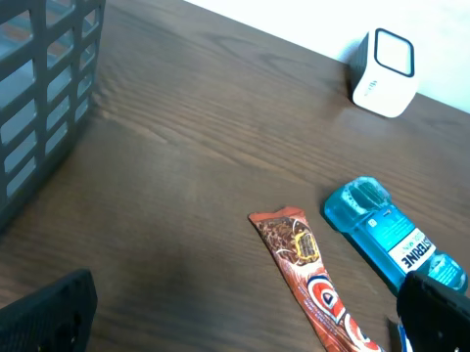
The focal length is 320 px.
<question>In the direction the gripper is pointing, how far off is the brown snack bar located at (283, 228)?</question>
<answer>0.150 m</answer>
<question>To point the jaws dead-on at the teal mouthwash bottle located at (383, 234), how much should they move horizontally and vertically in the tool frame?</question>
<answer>0.125 m right and 0.099 m down</answer>
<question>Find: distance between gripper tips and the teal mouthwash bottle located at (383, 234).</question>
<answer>0.227 m</answer>
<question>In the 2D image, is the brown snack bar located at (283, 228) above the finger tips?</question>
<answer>yes</answer>
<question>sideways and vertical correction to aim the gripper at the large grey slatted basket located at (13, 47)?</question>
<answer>0.099 m left and 0.063 m up</answer>
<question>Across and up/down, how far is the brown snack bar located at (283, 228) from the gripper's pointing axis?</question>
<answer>0.033 m right and 0.084 m down</answer>
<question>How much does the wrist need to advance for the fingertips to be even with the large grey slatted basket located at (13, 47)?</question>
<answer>0.075 m</answer>
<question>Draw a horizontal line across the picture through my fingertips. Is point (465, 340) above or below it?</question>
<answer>below</answer>
